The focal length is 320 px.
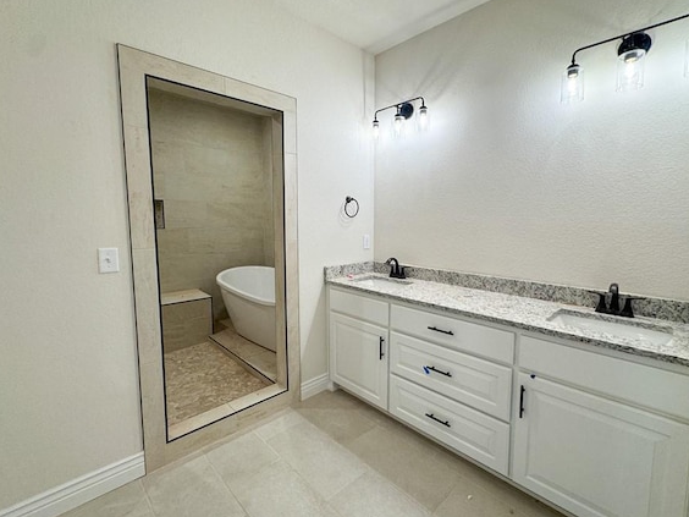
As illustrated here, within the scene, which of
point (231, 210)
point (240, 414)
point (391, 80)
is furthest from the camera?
point (231, 210)

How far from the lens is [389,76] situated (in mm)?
2611

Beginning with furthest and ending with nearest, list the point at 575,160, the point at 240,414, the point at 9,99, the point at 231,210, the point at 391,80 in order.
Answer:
the point at 231,210, the point at 391,80, the point at 240,414, the point at 575,160, the point at 9,99

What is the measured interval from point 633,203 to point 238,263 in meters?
3.96

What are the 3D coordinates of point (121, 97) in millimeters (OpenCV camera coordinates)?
(-1069, -780, 1590)

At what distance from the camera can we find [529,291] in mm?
1937

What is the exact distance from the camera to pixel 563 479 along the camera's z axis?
4.62 feet

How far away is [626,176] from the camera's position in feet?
5.13

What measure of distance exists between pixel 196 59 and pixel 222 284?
2370 millimetres

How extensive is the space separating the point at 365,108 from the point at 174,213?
2487mm

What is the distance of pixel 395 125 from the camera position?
8.33 feet

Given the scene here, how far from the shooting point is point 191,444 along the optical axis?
1986 millimetres

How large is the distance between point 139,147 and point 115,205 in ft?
1.04

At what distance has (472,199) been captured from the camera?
2.18 meters

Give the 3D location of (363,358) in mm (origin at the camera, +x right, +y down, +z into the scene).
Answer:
(140, 699, 2300)

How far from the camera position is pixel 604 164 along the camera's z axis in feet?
5.33

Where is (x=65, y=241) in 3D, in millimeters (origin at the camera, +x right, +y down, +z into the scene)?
(-1261, -81, 1532)

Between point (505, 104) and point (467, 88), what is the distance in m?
0.31

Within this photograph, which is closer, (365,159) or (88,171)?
(88,171)

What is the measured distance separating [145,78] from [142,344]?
1.36 metres

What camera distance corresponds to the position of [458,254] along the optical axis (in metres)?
2.29

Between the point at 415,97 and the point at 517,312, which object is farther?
the point at 415,97

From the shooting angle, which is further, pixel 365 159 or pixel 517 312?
pixel 365 159
